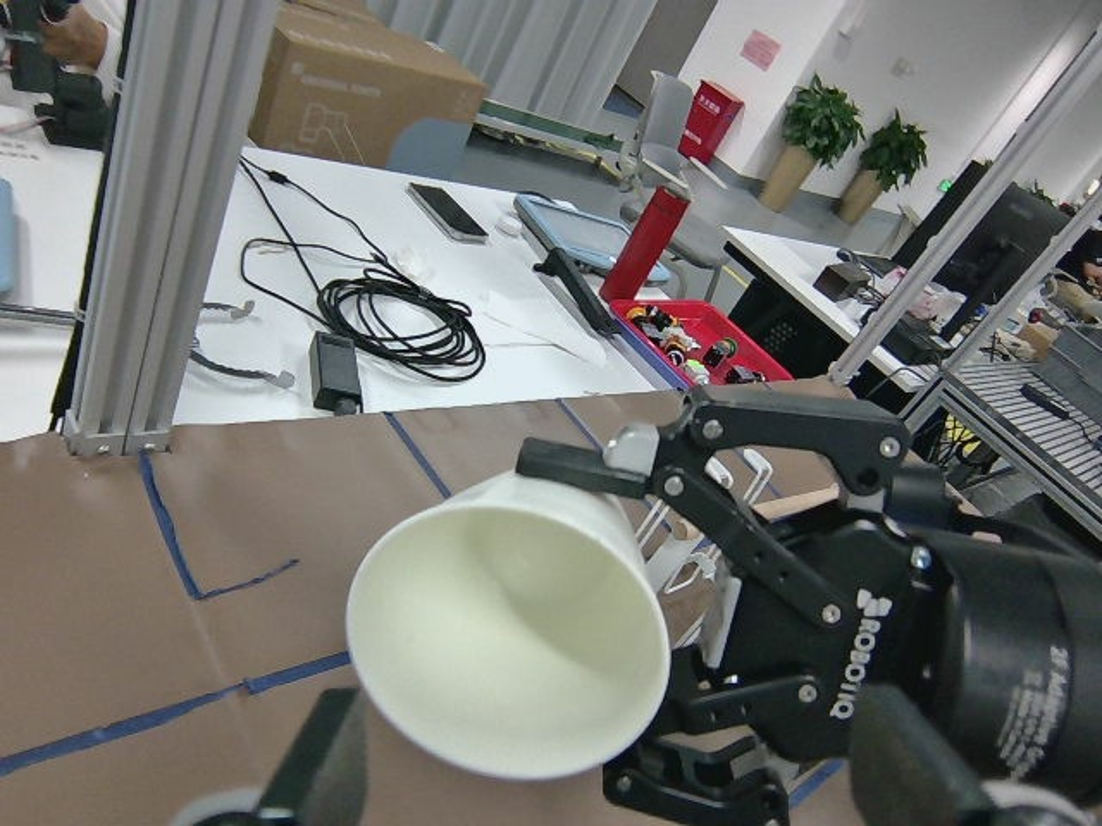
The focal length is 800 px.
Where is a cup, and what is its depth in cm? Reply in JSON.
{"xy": [507, 627], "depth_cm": 27.0}
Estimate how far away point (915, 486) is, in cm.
26.2
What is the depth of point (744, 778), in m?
0.28
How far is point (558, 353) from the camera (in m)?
1.18
